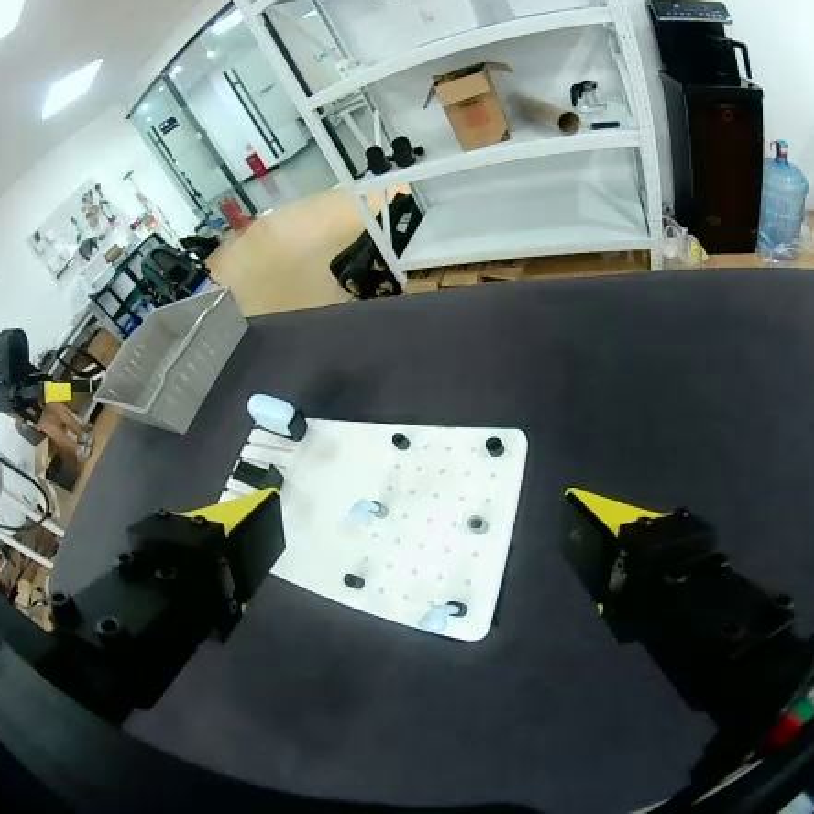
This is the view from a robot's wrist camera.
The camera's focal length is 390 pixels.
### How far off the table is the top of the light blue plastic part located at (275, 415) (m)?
0.050 m

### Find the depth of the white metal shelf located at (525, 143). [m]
1.094 m

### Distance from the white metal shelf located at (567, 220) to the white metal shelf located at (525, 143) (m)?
0.466 m

